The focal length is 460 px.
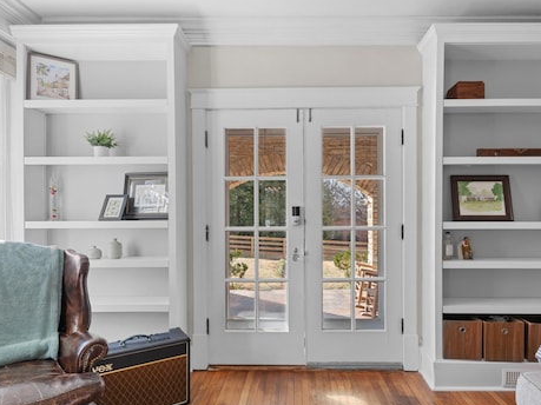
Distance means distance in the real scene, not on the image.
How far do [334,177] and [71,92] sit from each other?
6.62 ft

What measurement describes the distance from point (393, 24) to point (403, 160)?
999mm

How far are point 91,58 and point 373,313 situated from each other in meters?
2.83

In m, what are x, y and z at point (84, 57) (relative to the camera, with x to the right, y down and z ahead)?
(-1.35, -1.06, 3.47)

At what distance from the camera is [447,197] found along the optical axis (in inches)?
132

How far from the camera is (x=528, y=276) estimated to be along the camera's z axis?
3329 mm

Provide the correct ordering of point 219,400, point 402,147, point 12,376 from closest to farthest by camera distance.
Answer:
1. point 12,376
2. point 219,400
3. point 402,147

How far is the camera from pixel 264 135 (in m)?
3.52

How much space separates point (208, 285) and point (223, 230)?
44 centimetres

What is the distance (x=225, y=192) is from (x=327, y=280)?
1.02m

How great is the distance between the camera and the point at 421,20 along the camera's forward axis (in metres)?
3.34

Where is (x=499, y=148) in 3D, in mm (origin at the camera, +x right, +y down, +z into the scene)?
(1615, -378, 3182)

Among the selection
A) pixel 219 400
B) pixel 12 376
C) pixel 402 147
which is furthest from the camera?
pixel 402 147

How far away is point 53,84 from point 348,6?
2.15m

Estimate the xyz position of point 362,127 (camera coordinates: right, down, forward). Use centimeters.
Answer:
(70, -56, 346)

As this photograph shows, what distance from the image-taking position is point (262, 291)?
3.50 metres

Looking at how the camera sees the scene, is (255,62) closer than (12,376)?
No

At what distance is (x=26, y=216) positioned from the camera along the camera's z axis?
3.29 metres

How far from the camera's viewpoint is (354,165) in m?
3.44

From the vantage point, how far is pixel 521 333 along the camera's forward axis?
9.77ft

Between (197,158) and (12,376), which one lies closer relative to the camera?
(12,376)

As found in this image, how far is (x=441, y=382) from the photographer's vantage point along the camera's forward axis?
3009 mm

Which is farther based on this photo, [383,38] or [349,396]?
[383,38]
